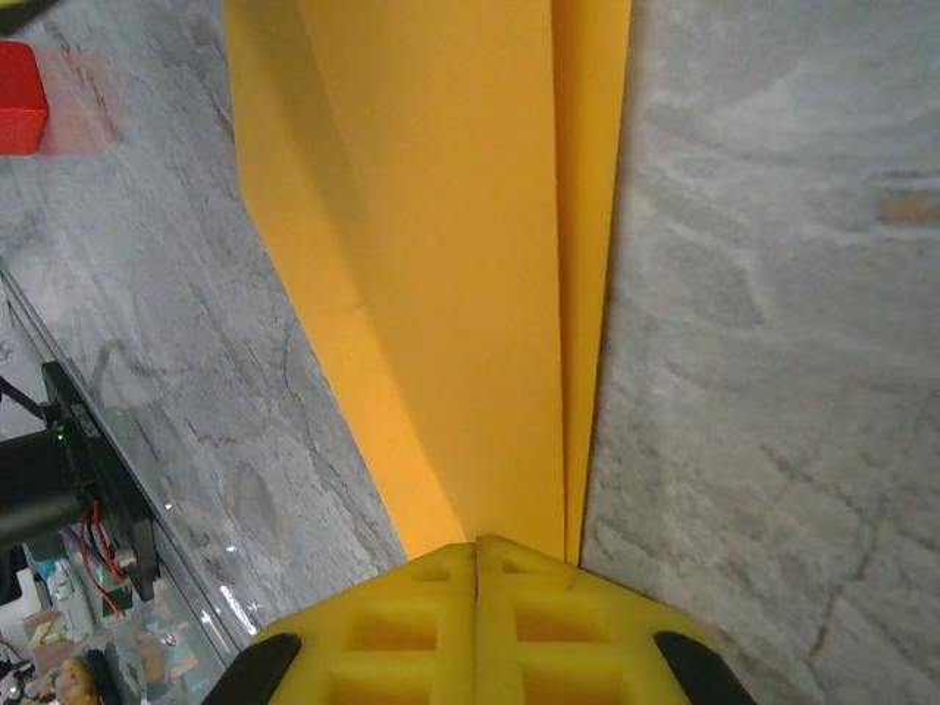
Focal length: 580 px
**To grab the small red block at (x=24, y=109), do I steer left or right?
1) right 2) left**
2

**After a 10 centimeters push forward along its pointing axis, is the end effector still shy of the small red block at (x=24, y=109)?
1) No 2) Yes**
2

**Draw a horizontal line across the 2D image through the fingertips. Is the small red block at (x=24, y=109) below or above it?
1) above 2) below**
1

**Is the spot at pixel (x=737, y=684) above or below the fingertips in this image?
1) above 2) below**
2

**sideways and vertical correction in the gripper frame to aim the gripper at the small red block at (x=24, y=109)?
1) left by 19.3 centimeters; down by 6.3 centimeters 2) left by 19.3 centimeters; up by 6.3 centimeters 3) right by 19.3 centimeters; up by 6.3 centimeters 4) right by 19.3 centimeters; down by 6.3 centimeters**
2

